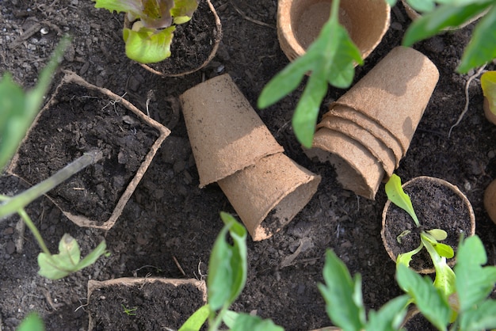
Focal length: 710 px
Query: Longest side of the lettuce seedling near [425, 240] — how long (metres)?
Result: 0.087m.
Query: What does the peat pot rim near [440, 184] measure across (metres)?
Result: 0.065m.
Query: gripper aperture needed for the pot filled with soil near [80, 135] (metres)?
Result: 0.101m.
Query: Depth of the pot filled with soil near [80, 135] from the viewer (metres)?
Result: 0.465m.
